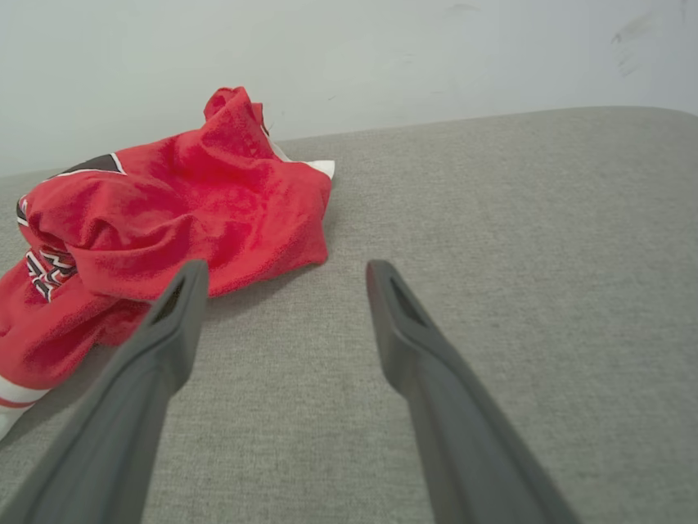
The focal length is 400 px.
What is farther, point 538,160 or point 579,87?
point 579,87

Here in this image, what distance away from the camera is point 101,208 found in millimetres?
178

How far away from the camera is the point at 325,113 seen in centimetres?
55.7

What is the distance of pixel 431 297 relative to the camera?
22.7cm

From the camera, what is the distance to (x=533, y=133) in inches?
14.62

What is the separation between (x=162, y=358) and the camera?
0.074 m

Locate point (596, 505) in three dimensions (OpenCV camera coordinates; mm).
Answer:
(91, 90, 162)

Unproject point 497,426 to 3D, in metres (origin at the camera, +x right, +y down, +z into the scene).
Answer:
(0.024, 0.026, 0.069)

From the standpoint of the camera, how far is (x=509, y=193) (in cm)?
29.7

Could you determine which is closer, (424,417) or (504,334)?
(424,417)

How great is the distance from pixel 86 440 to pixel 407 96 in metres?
0.566

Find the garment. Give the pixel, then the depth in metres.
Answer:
[171,211], 0.220 metres

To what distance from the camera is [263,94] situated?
1.745ft

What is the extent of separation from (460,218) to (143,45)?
18.55 inches

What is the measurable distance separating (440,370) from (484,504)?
2.3 cm

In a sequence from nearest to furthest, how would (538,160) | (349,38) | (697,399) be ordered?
(697,399) < (538,160) < (349,38)

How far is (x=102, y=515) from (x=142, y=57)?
1.928 feet

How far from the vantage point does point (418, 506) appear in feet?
0.526
